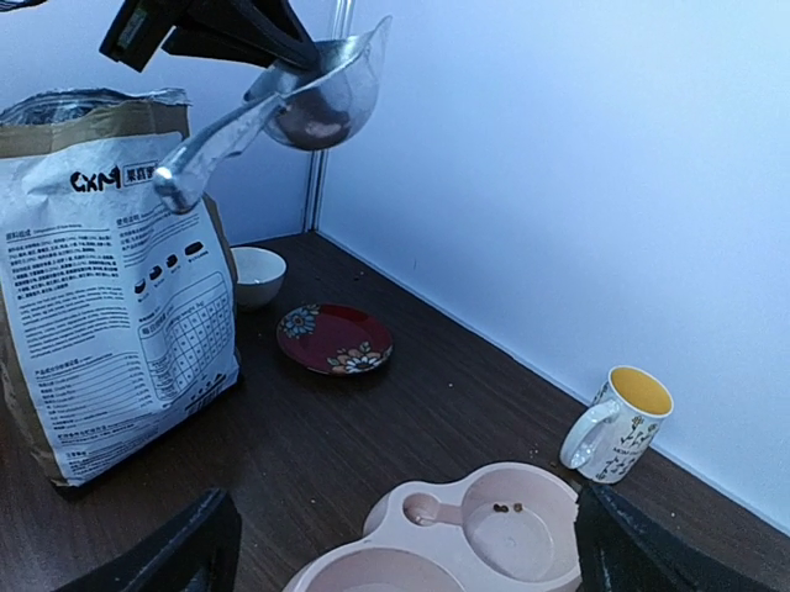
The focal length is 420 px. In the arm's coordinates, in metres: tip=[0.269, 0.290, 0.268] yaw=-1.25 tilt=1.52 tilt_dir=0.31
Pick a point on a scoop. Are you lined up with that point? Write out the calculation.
Scoop: at (324, 104)
Spot straight below the gripper: below the picture
Offset right in the picture ~ -0.048 m
Offset up in the picture ~ 0.103 m
Picture right, in the arm's axes = (cos(yaw), sin(yaw)) = (cos(-1.25), sin(-1.25)) = (0.315, -0.949)
Picture up, in the arm's axes = (-sin(yaw), cos(yaw)) = (0.949, 0.315)
Move = offset right * picture right + offset up * picture up = -0.048 * (0.315, -0.949) + 0.103 * (0.949, 0.315) = (0.083, 0.078) m
Goal = tip + move = (0.269, 0.290) + (0.083, 0.078) = (0.352, 0.368) m
Distance to move = sqrt(0.083**2 + 0.078**2) = 0.114 m
Lined up (within 0.02 m)? 0.114 >= 0.02, so no
